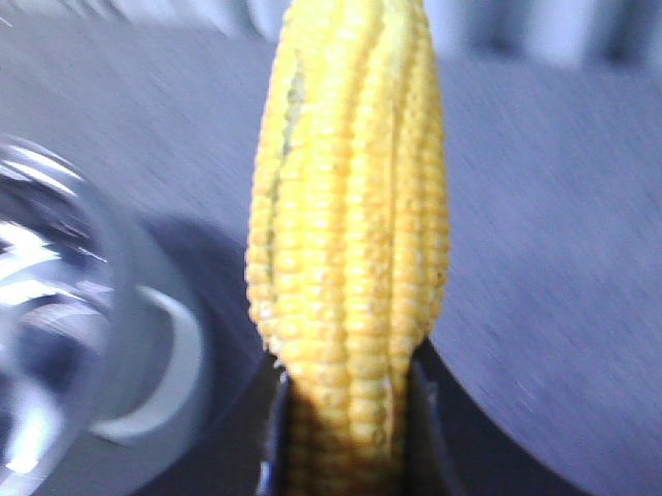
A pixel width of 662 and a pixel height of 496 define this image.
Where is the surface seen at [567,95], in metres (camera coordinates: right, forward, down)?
(0.207, 0.455, -0.126)

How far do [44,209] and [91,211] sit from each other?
100 millimetres

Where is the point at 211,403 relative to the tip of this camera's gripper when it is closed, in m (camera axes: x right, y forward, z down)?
(-0.087, 0.241, 0.085)

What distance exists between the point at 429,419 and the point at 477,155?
0.386 m

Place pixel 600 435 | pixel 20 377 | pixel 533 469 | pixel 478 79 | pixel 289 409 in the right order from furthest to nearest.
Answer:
pixel 478 79, pixel 20 377, pixel 600 435, pixel 289 409, pixel 533 469

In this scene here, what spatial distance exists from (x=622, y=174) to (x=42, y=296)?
17.91 inches

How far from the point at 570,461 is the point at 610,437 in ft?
0.097

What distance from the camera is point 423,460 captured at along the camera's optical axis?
73mm

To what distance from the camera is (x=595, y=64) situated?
1.538ft

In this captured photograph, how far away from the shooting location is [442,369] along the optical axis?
3.55 inches

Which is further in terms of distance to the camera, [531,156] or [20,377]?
[531,156]

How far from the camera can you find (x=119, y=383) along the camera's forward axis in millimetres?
237

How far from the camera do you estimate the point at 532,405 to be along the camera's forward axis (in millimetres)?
328

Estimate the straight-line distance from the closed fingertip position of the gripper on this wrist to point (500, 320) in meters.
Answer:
0.270

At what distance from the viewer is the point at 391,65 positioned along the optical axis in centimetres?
10.0

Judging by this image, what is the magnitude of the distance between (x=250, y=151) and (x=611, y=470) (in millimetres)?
369

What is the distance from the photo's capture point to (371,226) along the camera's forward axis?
92mm

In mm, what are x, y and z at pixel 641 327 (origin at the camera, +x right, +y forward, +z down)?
(207, 344, 60)

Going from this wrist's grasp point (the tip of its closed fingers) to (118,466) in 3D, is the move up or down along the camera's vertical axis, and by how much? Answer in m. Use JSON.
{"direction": "down", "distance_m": 0.081}

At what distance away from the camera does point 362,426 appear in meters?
0.083

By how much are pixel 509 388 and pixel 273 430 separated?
29.7 cm

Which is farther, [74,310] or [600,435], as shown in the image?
[74,310]

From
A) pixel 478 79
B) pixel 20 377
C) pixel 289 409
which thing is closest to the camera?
pixel 289 409

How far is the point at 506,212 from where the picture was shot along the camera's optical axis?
1.324 feet

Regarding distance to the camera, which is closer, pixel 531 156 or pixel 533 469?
pixel 533 469

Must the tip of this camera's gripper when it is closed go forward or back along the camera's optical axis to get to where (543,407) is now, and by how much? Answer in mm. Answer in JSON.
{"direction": "forward", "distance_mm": 210}

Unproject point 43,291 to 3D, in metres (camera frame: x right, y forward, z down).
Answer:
(-0.215, 0.377, 0.040)
